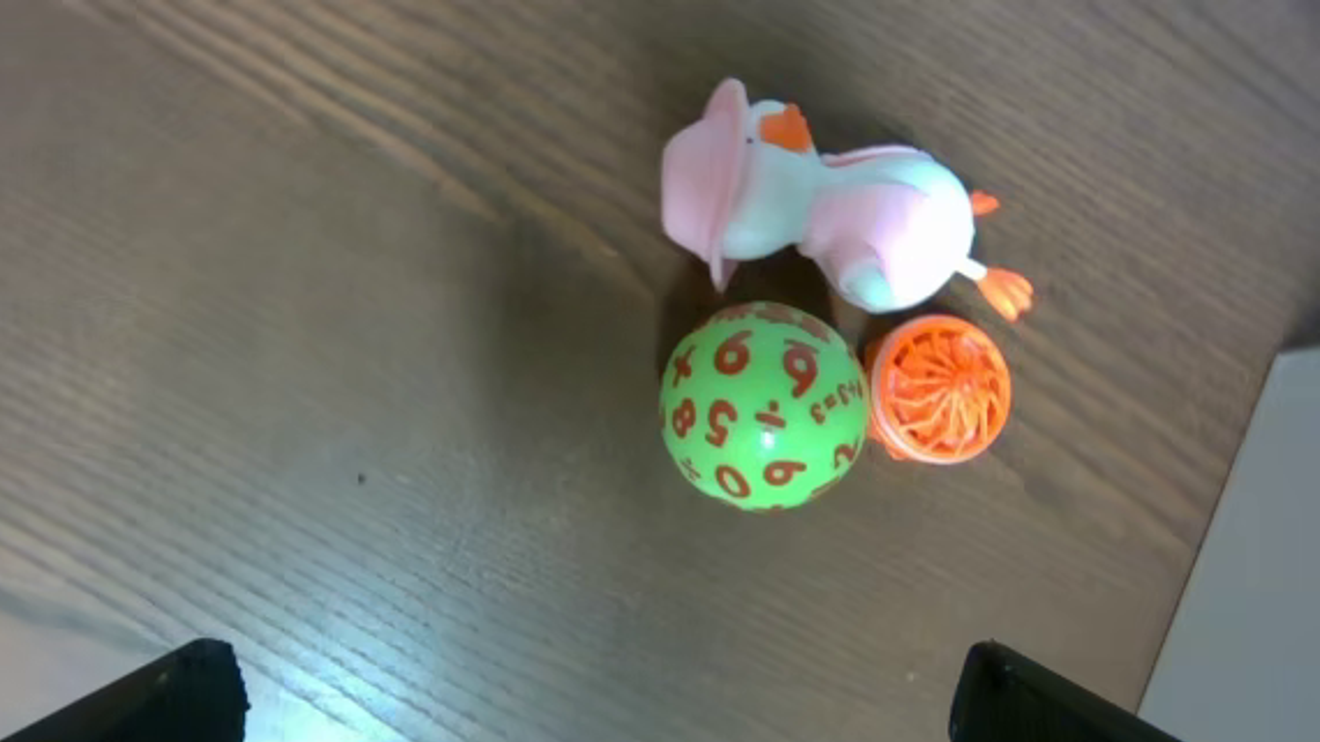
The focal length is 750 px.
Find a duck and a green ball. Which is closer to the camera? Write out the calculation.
Duck: at (870, 206), depth ≈ 23.8 cm
Green ball: at (761, 377), depth ≈ 21.3 cm
Compare the depths: 21.3 < 23.8
Closer to the camera: green ball
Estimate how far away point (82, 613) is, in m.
0.25
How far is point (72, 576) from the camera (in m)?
0.25
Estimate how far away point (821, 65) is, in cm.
29.0
